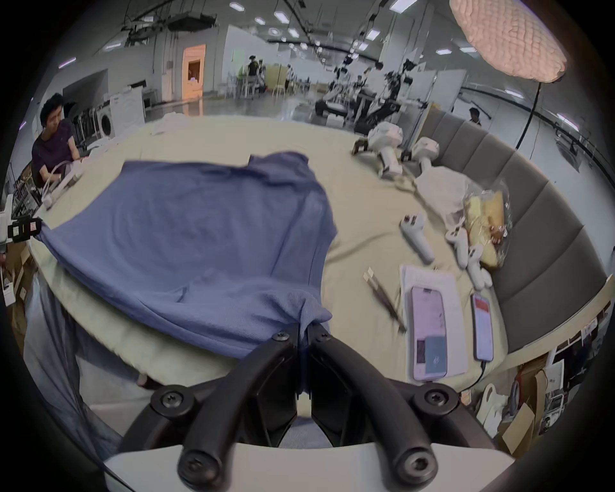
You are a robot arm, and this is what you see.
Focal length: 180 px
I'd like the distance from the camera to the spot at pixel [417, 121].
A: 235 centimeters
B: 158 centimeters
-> A
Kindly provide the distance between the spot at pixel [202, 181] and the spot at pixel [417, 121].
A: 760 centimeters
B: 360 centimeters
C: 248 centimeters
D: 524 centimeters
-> B
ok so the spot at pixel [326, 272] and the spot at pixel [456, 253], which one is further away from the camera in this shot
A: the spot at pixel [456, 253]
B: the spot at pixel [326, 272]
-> A
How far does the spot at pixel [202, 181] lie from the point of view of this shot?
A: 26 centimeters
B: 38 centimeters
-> B
